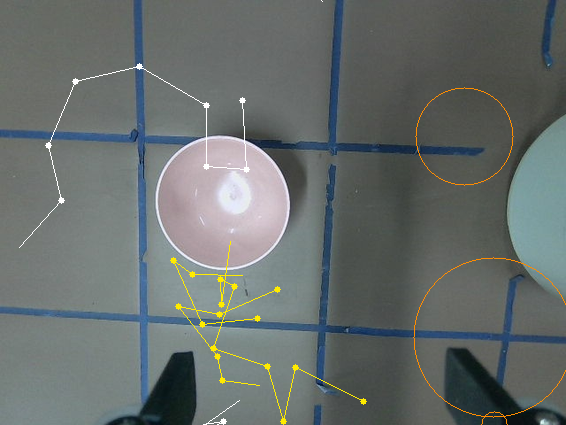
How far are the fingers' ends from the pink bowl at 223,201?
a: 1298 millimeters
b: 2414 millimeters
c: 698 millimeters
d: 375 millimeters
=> d
